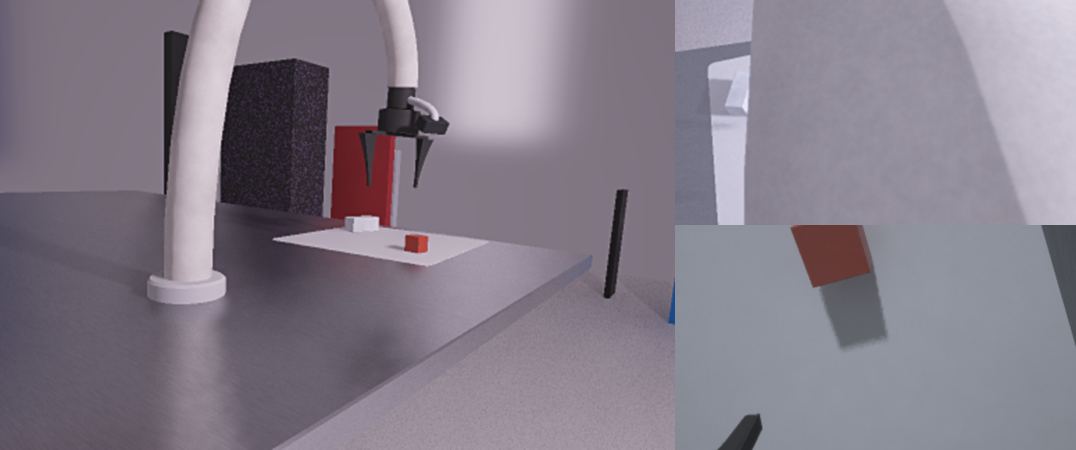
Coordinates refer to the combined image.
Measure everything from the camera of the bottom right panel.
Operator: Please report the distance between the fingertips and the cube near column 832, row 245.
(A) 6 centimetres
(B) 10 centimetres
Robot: B
